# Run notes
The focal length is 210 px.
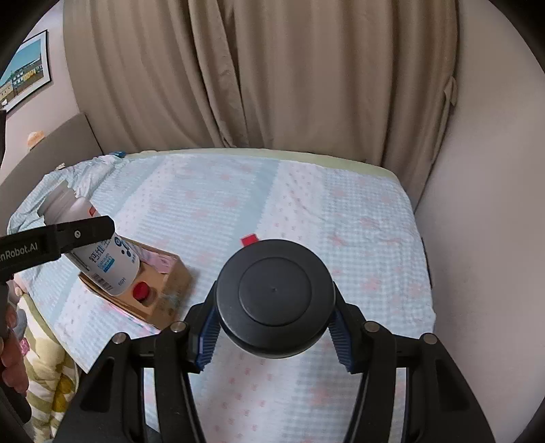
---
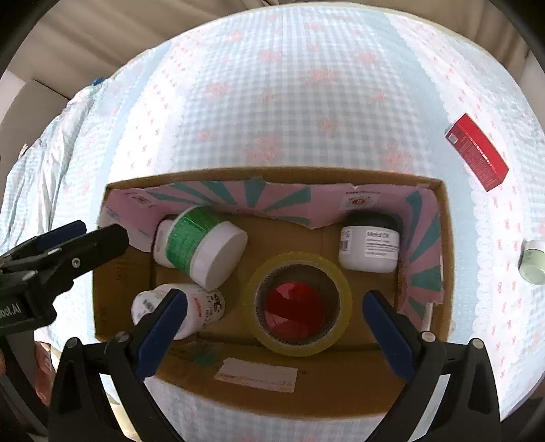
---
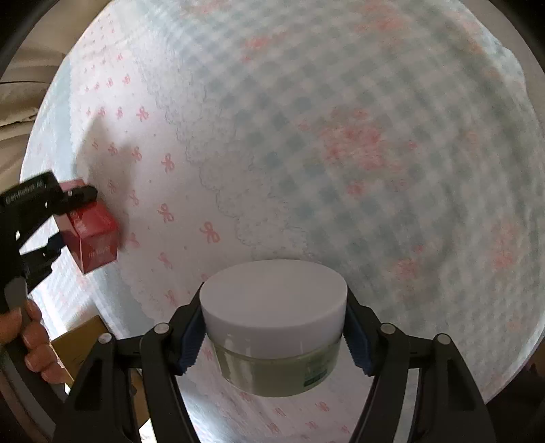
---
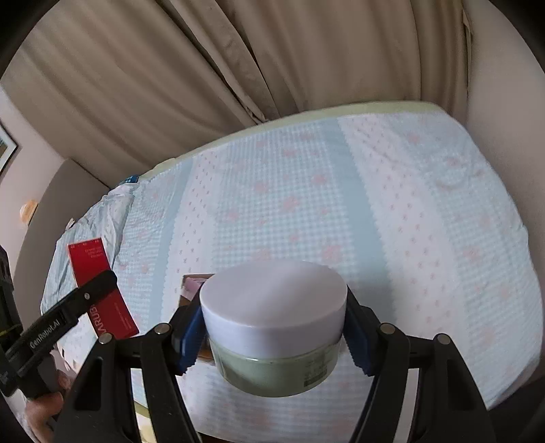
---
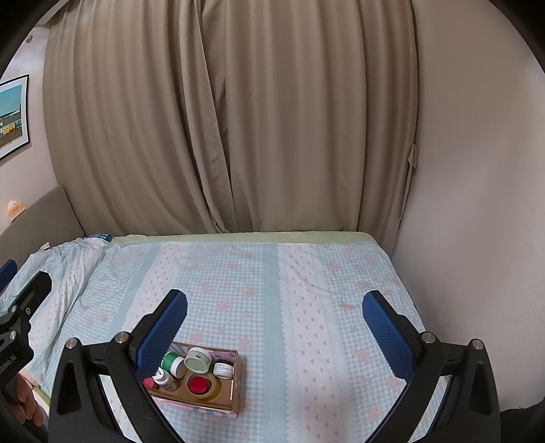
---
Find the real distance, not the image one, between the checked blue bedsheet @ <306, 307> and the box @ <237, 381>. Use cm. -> 33.9
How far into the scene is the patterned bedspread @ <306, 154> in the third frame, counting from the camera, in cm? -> 9.3
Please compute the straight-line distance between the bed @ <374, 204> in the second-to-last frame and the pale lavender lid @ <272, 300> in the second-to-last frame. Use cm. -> 44.7
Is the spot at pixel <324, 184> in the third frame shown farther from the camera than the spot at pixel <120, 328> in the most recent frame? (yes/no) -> no
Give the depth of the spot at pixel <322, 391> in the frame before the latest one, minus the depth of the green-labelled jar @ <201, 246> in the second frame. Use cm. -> 14.1
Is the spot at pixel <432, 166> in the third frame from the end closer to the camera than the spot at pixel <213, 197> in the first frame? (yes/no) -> yes
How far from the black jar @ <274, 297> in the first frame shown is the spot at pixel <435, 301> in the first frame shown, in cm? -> 75.4
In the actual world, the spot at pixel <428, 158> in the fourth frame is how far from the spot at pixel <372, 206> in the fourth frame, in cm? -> 25.5
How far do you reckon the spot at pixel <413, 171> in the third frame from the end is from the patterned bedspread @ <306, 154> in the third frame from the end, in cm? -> 5.3
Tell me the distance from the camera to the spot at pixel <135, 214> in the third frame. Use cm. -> 12.7
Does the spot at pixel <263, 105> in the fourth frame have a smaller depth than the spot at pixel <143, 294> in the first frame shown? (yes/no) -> no
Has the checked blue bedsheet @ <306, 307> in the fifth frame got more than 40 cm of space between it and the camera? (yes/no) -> yes
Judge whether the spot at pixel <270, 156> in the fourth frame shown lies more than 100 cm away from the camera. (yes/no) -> no
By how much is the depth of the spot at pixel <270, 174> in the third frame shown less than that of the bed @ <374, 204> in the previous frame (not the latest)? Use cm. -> 34.8
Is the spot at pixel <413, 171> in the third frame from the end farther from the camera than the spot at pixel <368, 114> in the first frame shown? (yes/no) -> no
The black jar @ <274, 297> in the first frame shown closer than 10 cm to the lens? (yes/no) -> yes
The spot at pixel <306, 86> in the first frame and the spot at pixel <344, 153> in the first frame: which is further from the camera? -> spot at pixel <344, 153> in the first frame
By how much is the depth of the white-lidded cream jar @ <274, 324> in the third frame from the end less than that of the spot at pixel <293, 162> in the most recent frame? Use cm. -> 77.2
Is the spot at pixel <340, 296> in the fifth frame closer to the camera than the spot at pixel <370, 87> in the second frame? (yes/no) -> no
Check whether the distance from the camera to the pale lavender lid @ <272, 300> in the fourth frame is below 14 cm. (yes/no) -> yes
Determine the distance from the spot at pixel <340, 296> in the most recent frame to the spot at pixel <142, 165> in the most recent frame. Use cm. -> 102.8
